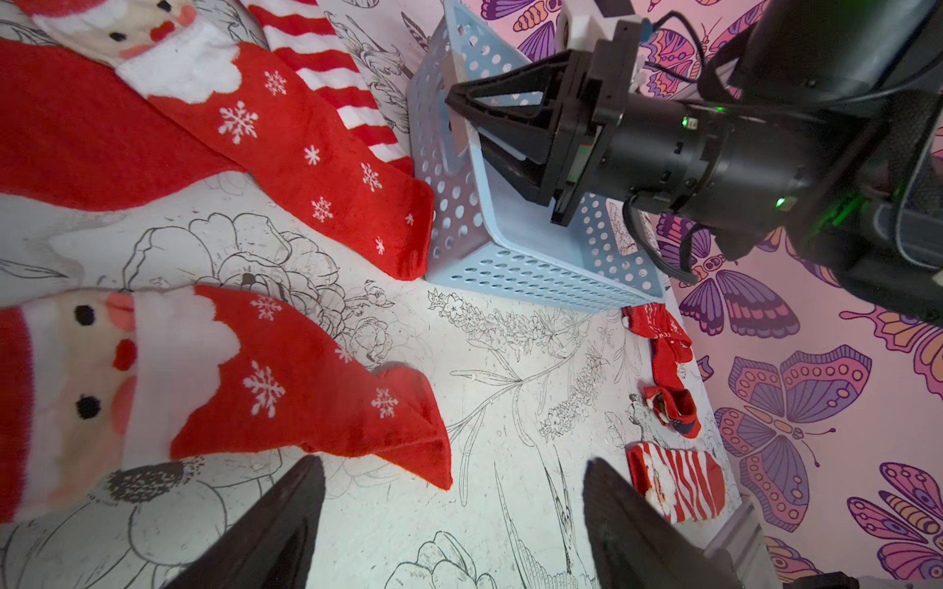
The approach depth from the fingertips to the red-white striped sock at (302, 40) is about 9 in.
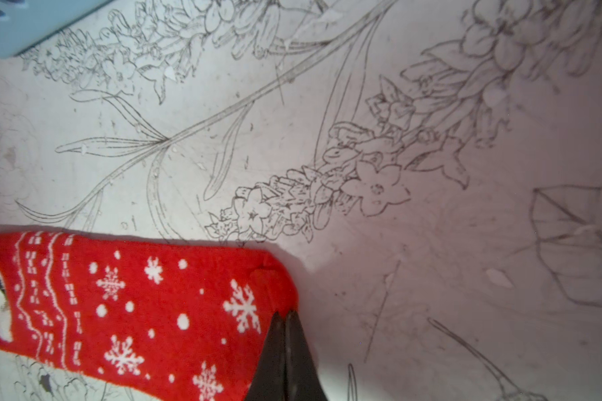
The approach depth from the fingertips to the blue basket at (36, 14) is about 3 in.
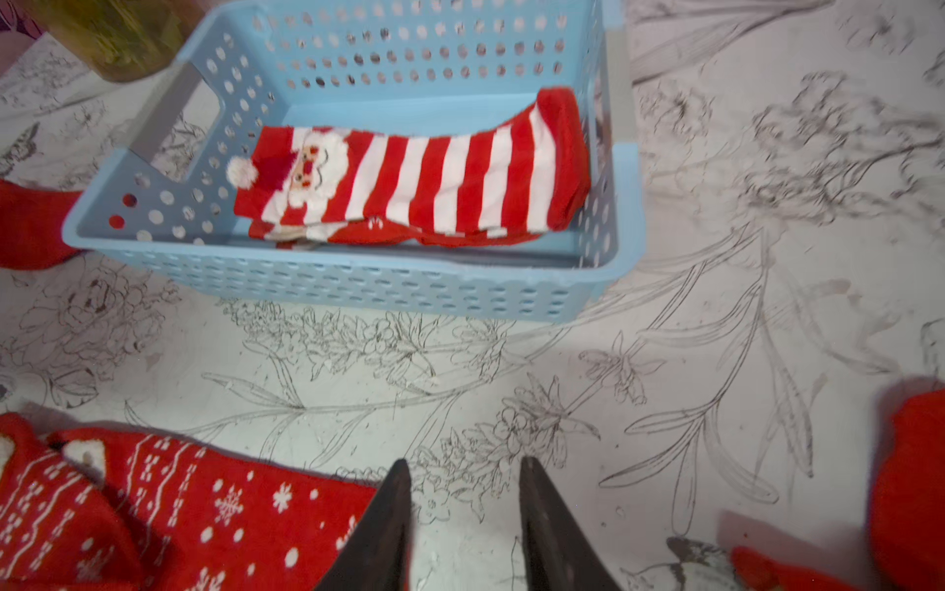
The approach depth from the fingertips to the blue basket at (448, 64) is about 10 in.
